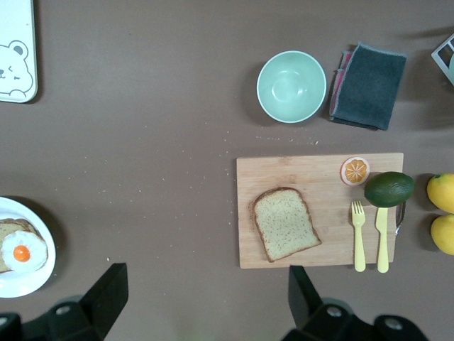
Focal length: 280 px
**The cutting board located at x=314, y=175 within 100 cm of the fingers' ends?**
yes

